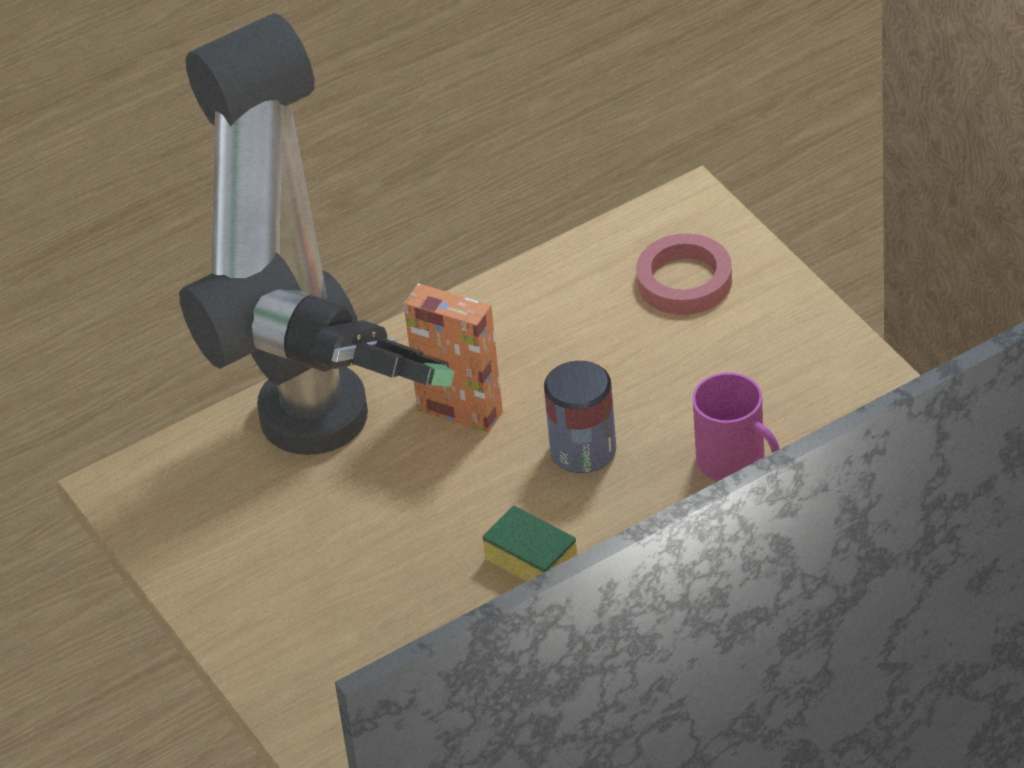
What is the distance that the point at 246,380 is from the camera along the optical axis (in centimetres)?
573.7

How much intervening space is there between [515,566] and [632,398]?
29.1cm

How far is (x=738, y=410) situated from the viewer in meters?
4.267

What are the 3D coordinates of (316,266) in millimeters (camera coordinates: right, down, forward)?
(-211, -127, 4184)

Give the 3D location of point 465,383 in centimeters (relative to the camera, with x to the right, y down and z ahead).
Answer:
(-5.1, -0.1, 428.5)

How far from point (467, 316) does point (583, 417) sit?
0.168 meters

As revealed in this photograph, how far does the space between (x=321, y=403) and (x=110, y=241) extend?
5.694 feet

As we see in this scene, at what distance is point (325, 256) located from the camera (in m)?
5.912

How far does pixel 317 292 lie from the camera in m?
4.202

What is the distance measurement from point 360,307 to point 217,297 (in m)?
1.859

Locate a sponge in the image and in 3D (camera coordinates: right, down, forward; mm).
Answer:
(527, 544), at (17, 172, 4154)

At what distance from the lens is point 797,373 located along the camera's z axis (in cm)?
435.6

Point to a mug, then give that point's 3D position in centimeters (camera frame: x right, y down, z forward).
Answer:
[729,425], at (23.5, 4.5, 418.2)

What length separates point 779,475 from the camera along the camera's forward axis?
3.792 meters

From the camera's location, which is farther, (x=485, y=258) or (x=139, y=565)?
(x=485, y=258)

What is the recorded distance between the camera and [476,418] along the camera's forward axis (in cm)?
431.9

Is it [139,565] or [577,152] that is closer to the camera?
[139,565]

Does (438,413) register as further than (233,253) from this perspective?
Yes

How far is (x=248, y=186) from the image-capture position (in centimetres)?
398.7
